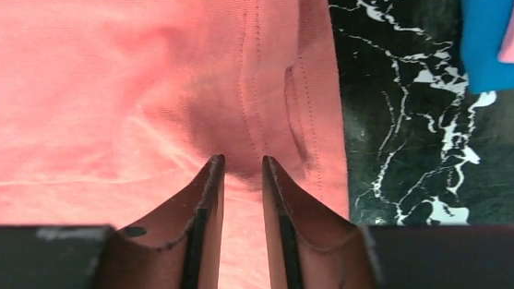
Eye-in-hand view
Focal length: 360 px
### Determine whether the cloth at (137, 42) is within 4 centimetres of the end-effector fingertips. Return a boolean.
False

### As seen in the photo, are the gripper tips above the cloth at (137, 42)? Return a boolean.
False

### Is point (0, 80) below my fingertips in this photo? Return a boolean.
False

